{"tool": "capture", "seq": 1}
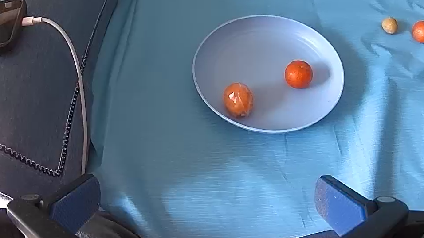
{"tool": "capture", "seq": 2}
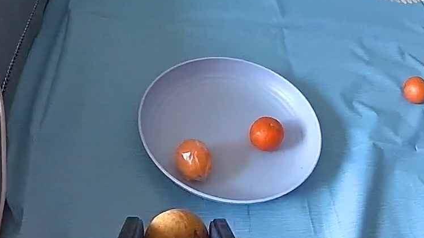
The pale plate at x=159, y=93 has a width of 197 millimeters.
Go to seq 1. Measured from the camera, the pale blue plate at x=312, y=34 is 448 millimeters away.
